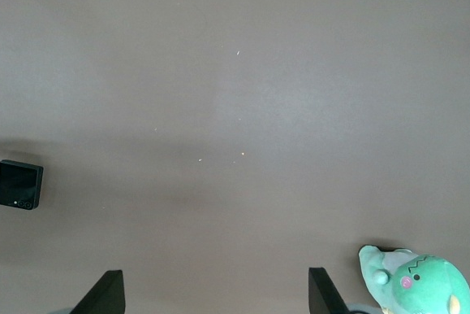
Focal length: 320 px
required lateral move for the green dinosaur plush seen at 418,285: Right
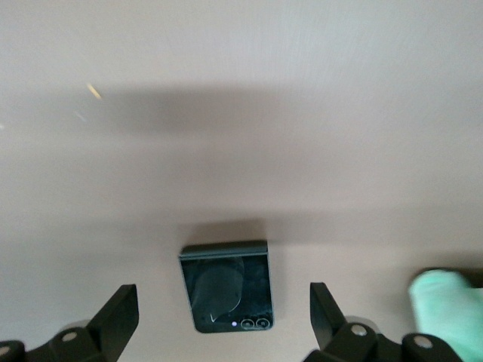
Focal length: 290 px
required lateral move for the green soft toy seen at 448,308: Right
